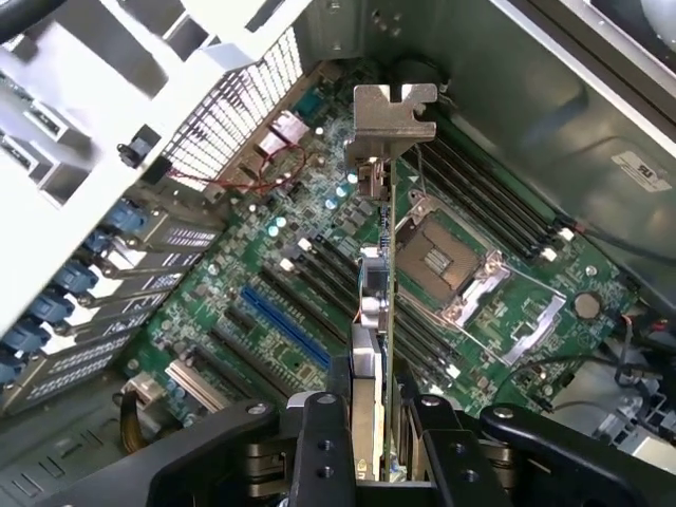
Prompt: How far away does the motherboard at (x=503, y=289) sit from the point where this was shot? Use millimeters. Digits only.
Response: 326

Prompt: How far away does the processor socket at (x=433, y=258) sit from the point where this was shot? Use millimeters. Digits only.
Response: 326

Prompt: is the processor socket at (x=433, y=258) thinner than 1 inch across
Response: No

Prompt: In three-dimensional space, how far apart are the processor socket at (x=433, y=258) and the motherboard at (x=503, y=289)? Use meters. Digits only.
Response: 0.061

